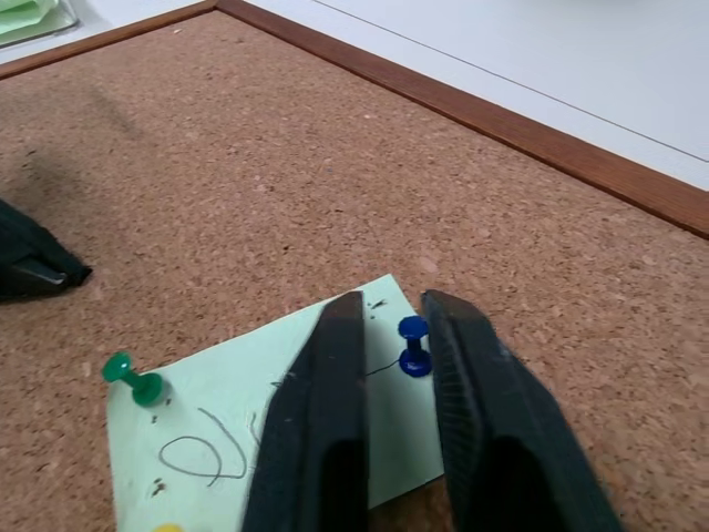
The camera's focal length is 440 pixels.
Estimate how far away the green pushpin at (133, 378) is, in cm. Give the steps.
True size ≈ 1.4 cm
Edge pixels: (109, 360), (160, 399)
Apparent size = √((160 − 109)² + (399 − 360)²) = 64 px
Depth = focal length × true size / apparent size = 440 × 1.4 / 64 = 9.6 cm
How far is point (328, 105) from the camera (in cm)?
18.7
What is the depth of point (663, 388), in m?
0.093
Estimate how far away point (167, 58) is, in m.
0.241
